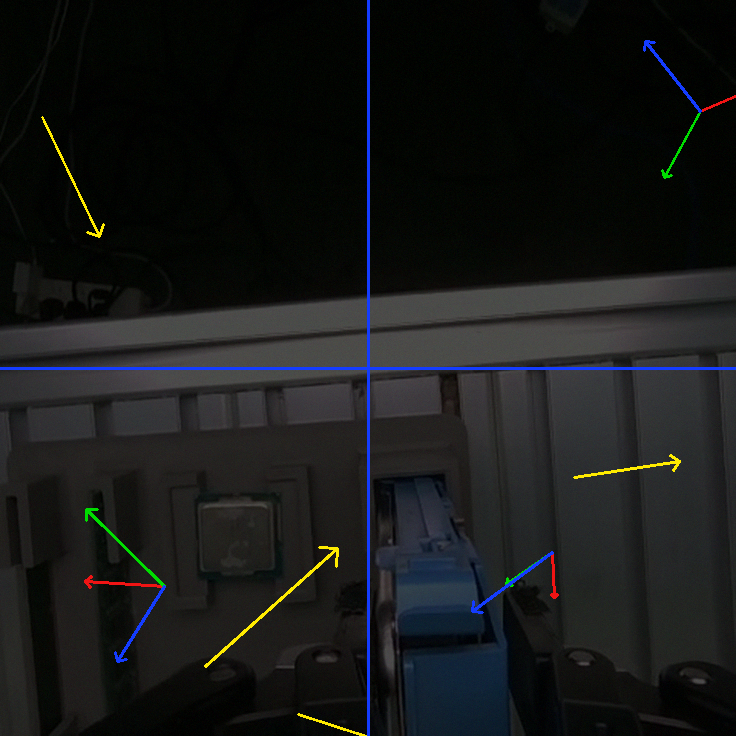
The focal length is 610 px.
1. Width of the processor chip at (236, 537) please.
0.036 meters
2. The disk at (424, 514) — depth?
0.189 meters
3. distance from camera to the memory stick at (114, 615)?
0.251 meters
